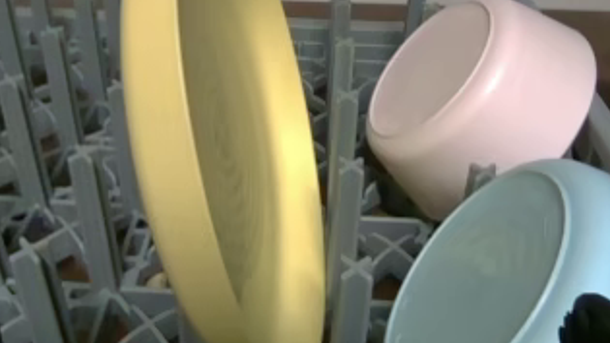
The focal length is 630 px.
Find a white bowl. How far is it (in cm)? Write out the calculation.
Location: (483, 101)
Edges: (374, 150), (583, 39)
Size in pixels = sqrt((583 - 374)^2 + (150 - 39)^2) = 237 px
Real size: about 10.8 cm
Depth = focal length * real size / size in pixels = 630 * 10.8 / 237 = 28.7 cm
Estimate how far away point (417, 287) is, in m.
0.217
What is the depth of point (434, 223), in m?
0.320
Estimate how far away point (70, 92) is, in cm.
38.7
